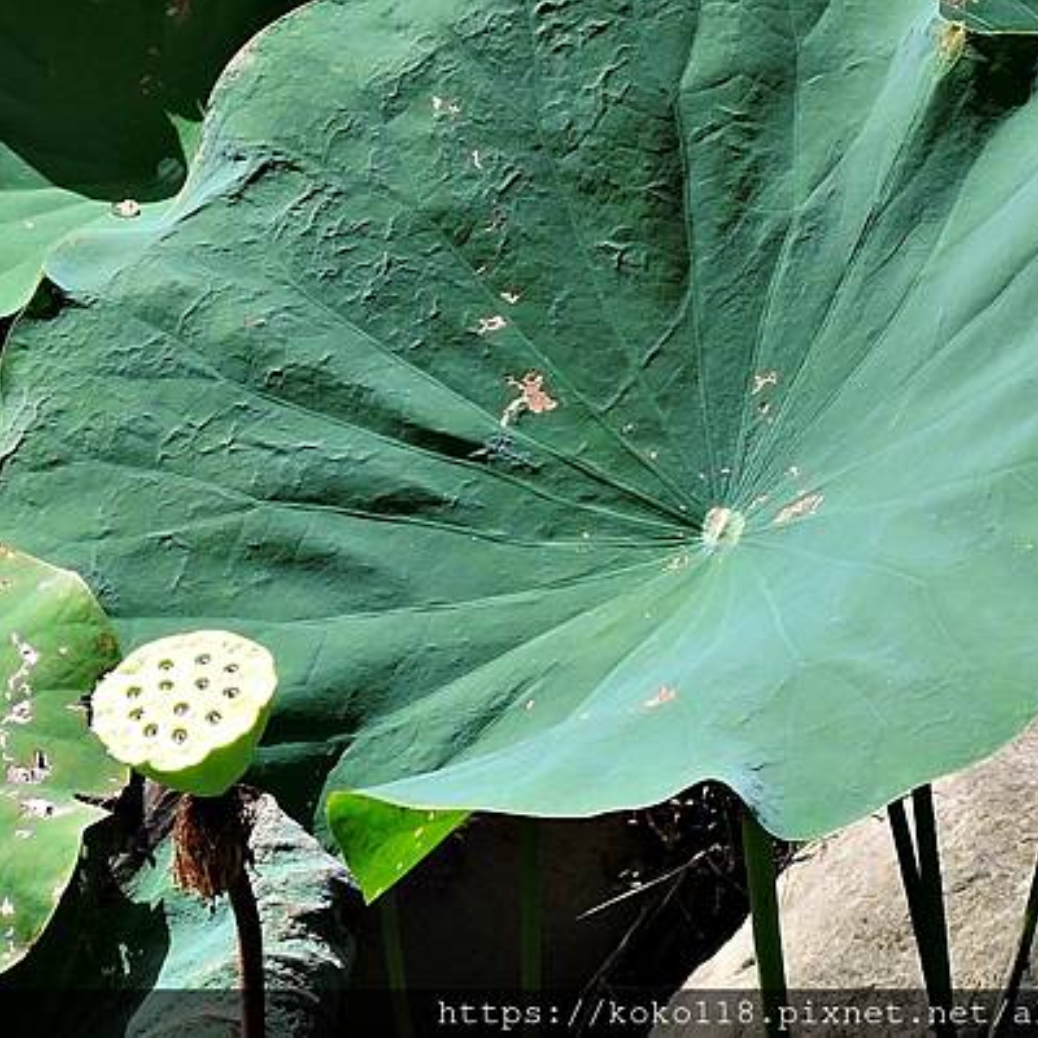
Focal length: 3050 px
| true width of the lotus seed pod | 0.08 m |
